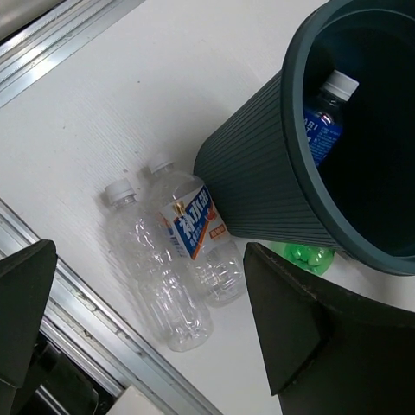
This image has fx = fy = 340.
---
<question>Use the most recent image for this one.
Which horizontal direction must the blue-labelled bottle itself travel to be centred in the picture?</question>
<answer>left</answer>
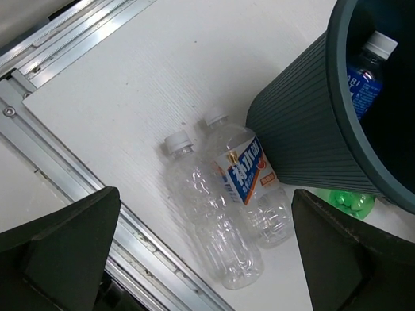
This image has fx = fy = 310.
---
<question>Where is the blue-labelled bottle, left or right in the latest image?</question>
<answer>right</answer>
